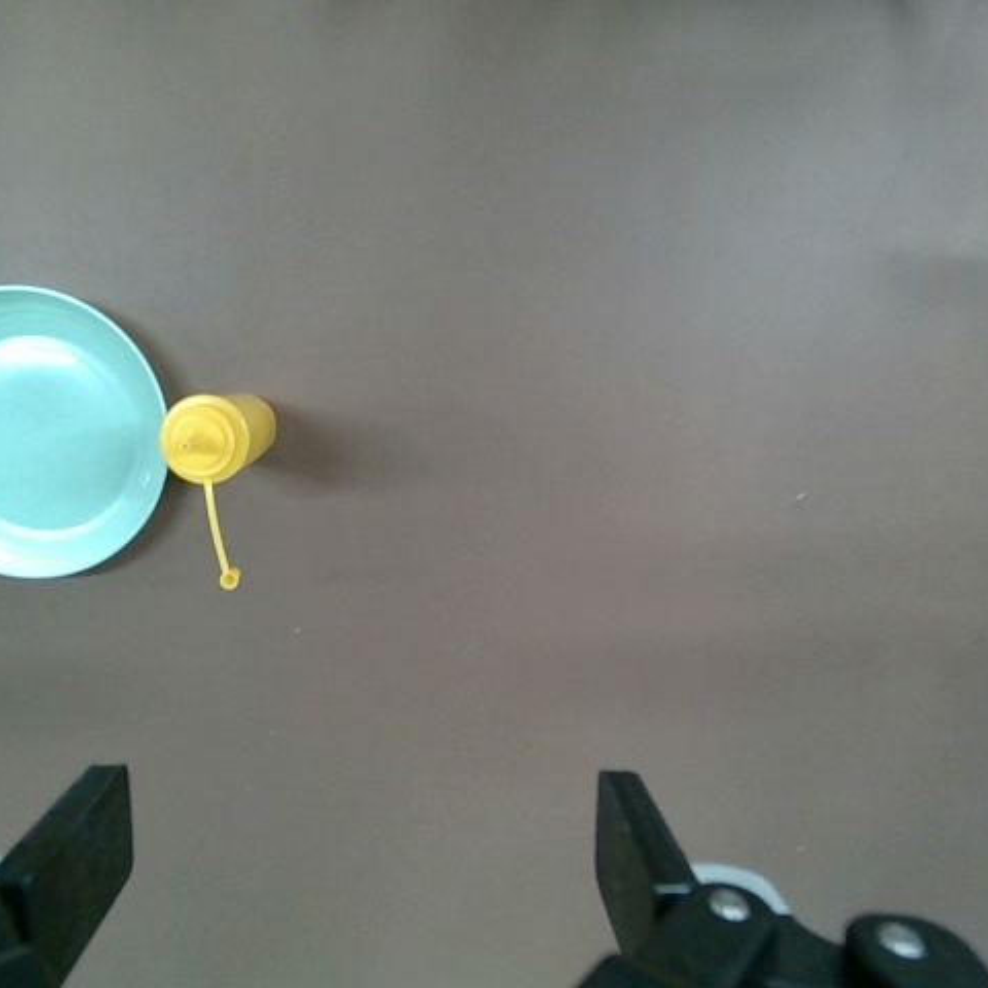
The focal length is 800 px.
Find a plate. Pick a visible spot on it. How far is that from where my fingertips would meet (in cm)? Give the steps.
Where the fingertips would meet: at (370, 787), depth ~ 16.4 cm
Plate: at (21, 410), depth ~ 55.5 cm
Ahead = object depth - fingertip depth = 55.5 - 16.4 = 39.1 cm
Right of the fingertips ~ -27.0 cm
Down from the fingertips ~ -12.1 cm
Total distance = sqrt(ahead**2 + right**2 + down**2) = sqrt(39.1**2 + (-27.0)**2 + (-12.1)**2) = 49.0 cm
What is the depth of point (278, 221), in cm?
54.3
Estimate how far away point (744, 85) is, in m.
0.533
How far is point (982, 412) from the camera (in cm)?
57.0
